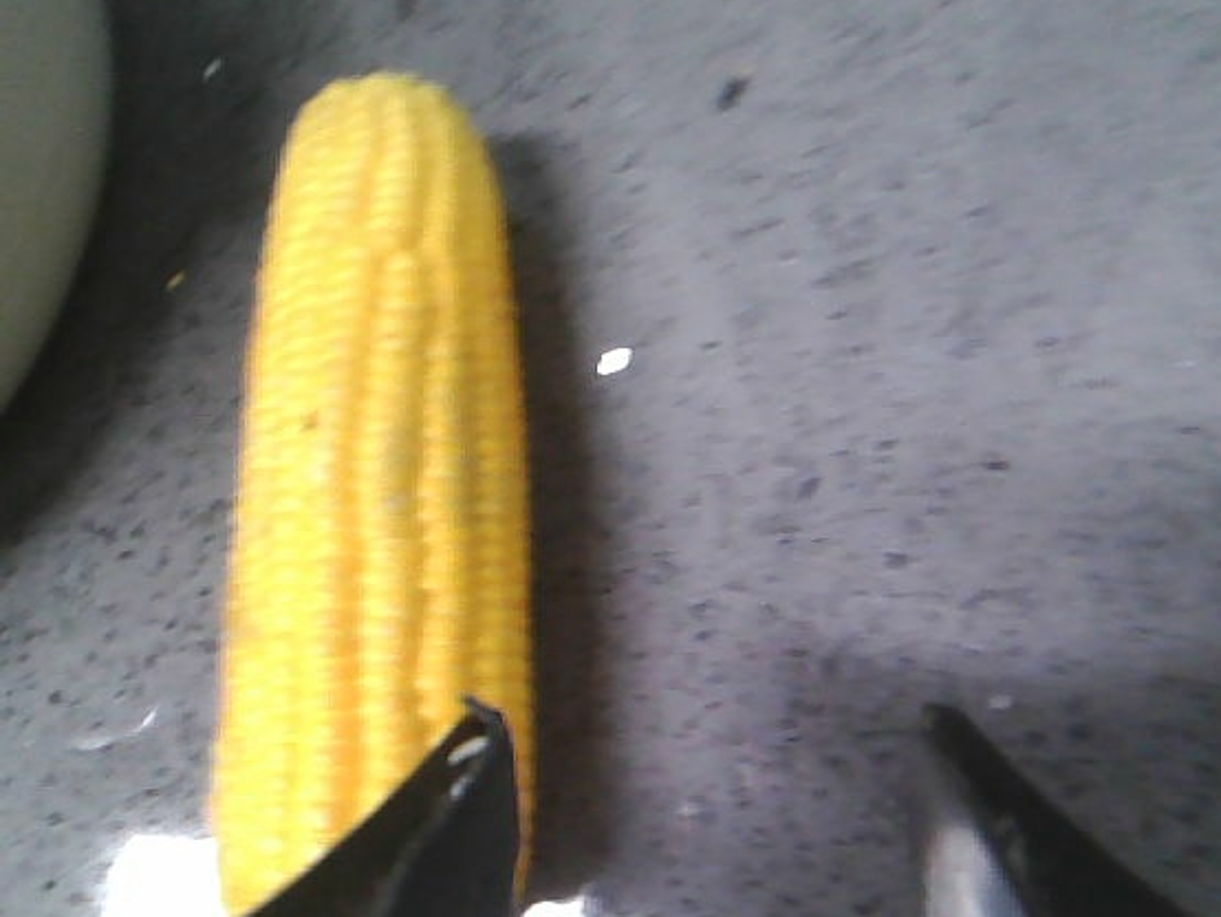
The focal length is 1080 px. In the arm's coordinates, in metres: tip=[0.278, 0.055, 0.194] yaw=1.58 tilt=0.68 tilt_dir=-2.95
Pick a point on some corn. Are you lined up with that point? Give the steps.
Corn: pixel (380, 552)
Spot straight below the gripper: (781, 799)
Offset right in the image ≈ -0.054 m
Offset up in the image ≈ 0.036 m
Image right, in the arm's axes = (cos(yaw), sin(yaw)) = (cos(1.58), sin(1.58)) = (-0.009, 1.000)
Image up, in the arm's axes = (-sin(yaw), cos(yaw)) = (-1.000, -0.009)
Move = offset right × image right + offset up × image up = -0.054 × (-0.009, 1.000) + 0.036 × (-1.000, -0.009) = (-0.036, -0.054) m
Goal = tip + move = (0.278, 0.055) + (-0.036, -0.054) = (0.242, 0.001) m
Distance to move = √((-0.036)² + (-0.054)²) = 0.065 m
Lined up (within 0.02 m)? 0.065 ≥ 0.02, so no
